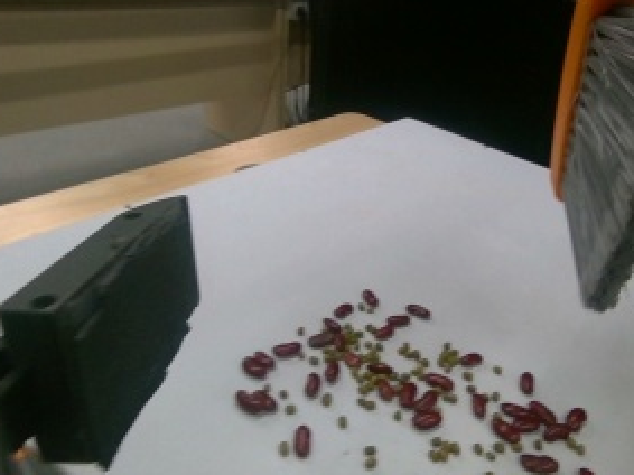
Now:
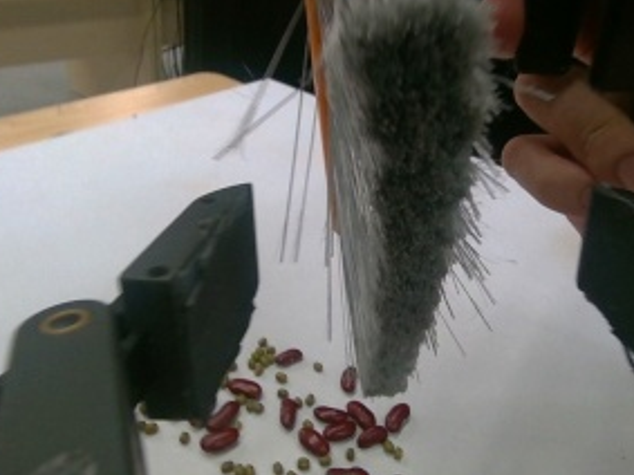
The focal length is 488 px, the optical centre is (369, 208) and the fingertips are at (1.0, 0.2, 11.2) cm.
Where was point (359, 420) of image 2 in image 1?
[541, 417]
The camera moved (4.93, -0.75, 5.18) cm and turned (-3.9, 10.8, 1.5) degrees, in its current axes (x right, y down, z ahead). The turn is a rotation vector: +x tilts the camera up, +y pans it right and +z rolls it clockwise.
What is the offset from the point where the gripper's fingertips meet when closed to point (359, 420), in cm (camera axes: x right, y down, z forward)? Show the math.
Same point in image 1: (541, 417)
Lens distortion: small
Without the rotation = (541, 417) rotated by (3.9, -10.8, -1.5) degrees = (444, 367)
Parallax in x = 444 − 359 = 85 px
Pixels from centre = 444 − 369 = 75 px
Depth = (focal length × move right − pixels from centre × move ahead) / parallax = (488 × 4.93 − 75 × 5.18) / 85 = (2405.84 − 388.5) / 85 = 2017.34 / 85 = 23.7 cm
Right of the camera = (x − centre x) × depth / focal length = (359 − 369) × 23.7 / 488 = -0.5 cm
Down from the camera = (y − centre y) × depth / focal length = (420 − 208) × 23.7 / 488 = 10.3 cm
Offset = (right, down, depth) − fingertips = (-0.5, 10.3, 23.7) − (1.0, 0.2, 11.2) = (-1.5, 10.1, 12.5) cm
If I closed now, would that point be between the fingertips? no
